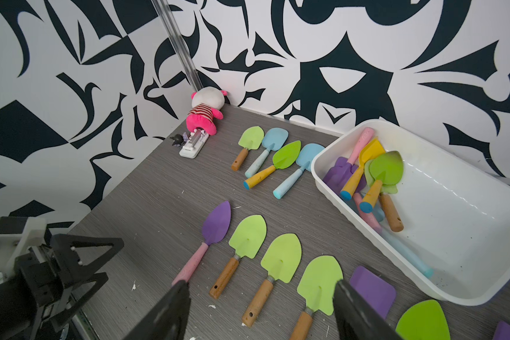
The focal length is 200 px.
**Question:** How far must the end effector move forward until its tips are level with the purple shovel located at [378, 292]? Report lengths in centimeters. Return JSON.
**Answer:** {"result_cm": 16.3}

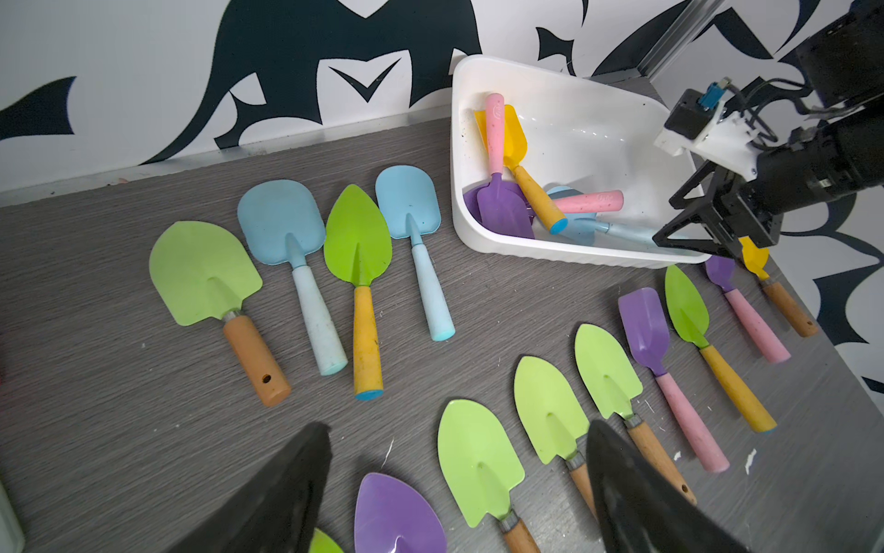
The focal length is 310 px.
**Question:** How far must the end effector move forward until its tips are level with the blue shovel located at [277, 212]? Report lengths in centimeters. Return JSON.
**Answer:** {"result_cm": 24.8}

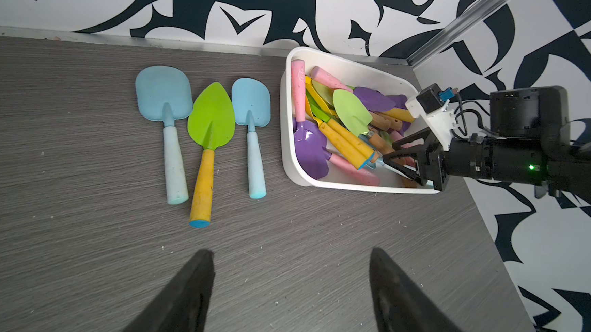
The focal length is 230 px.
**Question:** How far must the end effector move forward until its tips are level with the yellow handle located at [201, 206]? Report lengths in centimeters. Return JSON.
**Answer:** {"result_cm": 16.0}

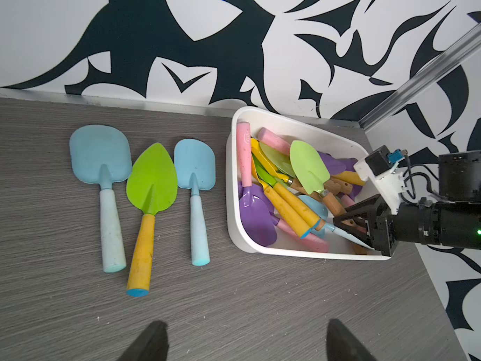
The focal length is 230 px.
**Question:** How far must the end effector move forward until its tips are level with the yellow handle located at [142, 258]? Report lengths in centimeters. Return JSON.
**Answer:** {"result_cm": 17.0}

